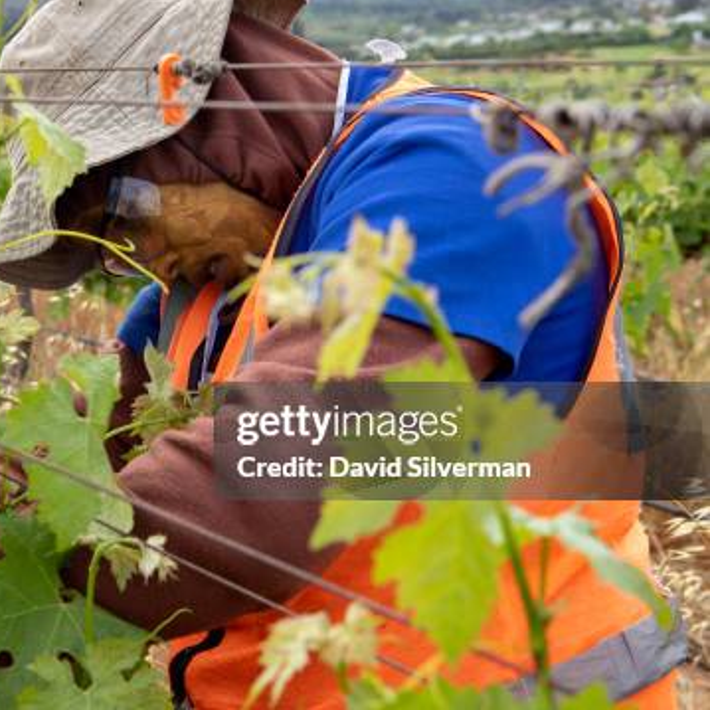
The physical width of the blue sleeve at column 443, row 218 comes out to 0.6 feet.
